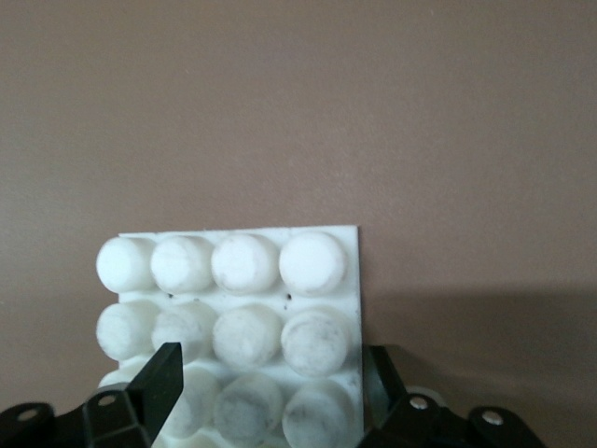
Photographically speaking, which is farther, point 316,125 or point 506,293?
point 316,125

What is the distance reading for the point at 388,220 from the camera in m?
0.16

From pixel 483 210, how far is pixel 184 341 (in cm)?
14.0

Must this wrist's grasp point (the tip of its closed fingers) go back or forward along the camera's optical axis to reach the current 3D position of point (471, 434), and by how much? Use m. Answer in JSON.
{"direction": "back", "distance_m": 0.065}

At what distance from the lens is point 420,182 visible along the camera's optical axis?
0.510 feet

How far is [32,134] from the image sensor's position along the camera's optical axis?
0.747 ft

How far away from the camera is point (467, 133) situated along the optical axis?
0.15m

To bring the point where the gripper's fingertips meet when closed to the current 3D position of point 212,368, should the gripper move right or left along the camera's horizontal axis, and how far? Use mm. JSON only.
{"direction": "left", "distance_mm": 30}

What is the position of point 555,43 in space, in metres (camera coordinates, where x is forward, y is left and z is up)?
(0.143, -0.101, 0.073)

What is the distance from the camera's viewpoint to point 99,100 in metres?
0.21

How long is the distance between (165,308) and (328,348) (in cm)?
8.5

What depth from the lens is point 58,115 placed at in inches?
8.73

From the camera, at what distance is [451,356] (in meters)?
0.15

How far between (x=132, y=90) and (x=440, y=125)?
16.8 centimetres

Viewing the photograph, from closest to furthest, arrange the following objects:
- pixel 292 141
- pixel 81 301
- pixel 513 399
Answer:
pixel 513 399 → pixel 292 141 → pixel 81 301

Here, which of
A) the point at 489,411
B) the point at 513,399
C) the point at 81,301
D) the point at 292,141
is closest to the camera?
the point at 489,411

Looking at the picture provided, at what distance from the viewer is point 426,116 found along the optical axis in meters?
0.16

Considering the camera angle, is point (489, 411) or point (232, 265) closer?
point (489, 411)

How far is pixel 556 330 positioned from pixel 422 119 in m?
0.10

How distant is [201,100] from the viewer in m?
0.19

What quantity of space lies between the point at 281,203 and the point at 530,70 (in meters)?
0.12

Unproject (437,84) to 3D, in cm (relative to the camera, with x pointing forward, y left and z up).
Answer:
(15.5, -5.9, 6.1)

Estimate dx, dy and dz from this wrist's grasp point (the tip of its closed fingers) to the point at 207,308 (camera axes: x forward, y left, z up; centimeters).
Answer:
(0.5, 3.3, 2.1)

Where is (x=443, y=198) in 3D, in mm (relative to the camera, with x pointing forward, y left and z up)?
(152, -60, 11)

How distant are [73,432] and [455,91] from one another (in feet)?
0.60

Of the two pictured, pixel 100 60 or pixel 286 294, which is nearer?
pixel 286 294

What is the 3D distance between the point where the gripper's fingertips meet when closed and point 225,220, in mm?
71
